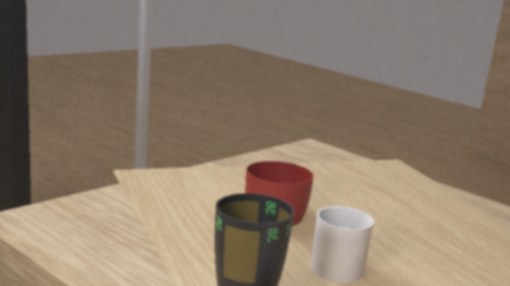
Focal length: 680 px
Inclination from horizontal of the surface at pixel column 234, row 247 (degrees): 87 deg
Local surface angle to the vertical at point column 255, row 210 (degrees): 2 deg
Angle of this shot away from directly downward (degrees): 73 deg
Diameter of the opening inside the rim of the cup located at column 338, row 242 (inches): 2.0 in
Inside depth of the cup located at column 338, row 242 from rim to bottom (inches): 2.0 in
